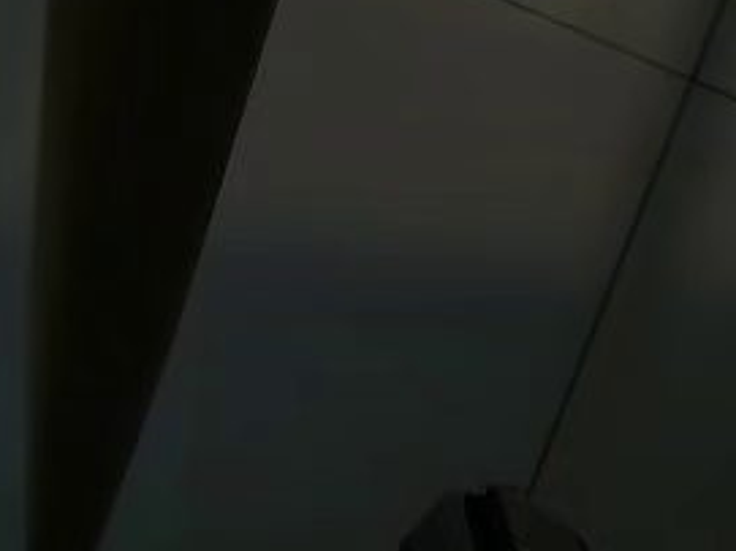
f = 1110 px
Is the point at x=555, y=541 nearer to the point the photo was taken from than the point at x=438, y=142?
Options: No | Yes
Yes
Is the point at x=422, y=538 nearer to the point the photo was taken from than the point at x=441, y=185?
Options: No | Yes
Yes
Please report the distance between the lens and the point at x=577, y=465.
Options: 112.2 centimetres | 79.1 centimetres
79.1 centimetres
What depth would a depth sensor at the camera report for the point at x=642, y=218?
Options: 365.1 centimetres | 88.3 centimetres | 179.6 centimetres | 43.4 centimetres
88.3 centimetres
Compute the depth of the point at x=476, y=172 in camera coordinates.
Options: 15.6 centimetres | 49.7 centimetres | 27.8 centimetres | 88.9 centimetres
88.9 centimetres
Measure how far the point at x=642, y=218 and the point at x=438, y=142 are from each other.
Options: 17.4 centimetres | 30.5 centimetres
17.4 centimetres
